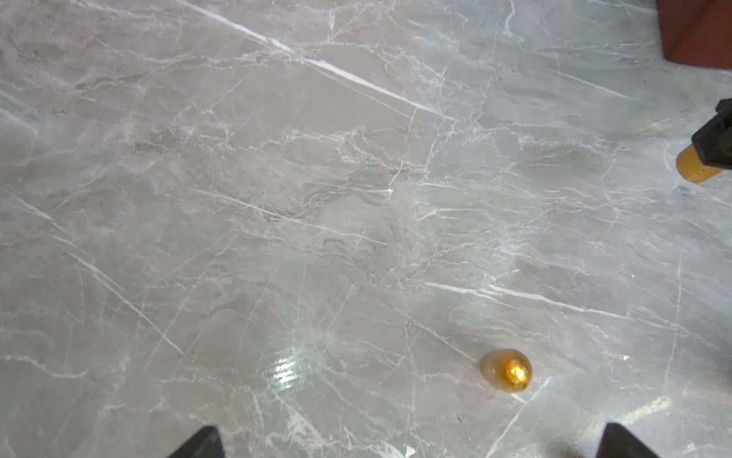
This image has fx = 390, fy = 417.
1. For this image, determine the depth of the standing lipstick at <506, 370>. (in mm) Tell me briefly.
Maybe 160 mm.
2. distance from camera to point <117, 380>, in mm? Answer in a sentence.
Point <117, 380> sits about 271 mm away.
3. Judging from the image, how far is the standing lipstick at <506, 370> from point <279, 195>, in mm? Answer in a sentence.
My estimate is 192 mm.
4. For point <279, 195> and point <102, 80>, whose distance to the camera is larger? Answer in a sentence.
Point <102, 80> is farther.
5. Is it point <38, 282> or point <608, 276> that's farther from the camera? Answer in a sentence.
I think point <38, 282>.
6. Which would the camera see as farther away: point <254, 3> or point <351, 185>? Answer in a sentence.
It would be point <254, 3>.
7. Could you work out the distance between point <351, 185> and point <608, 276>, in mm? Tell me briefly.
About 179 mm apart.
